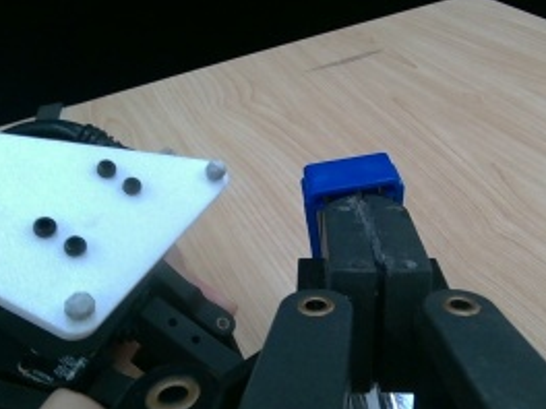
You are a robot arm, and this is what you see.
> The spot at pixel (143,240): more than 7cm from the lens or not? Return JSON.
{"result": true}
